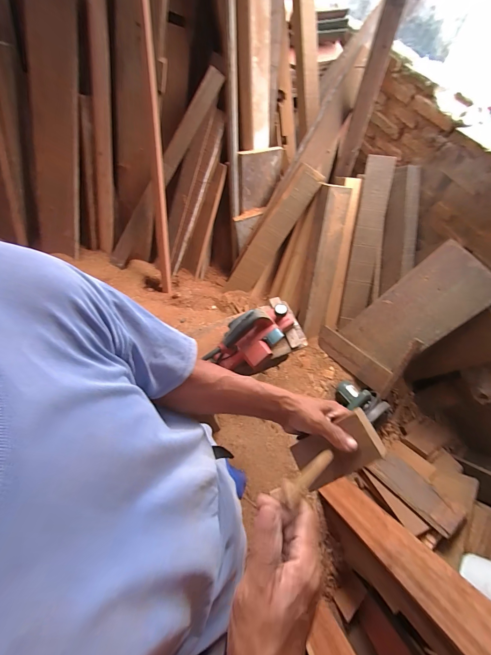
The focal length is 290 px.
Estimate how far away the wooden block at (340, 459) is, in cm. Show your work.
Edge pixels: (299, 475), (376, 432)
True size ≈ 13.1 cm
Size in pixels = √((376 − 299)² + (475 − 432)²) = 88 px
Depth = focal length × true size ÷ size in pixels = 290 × 13.1 ÷ 88 = 43.2 cm
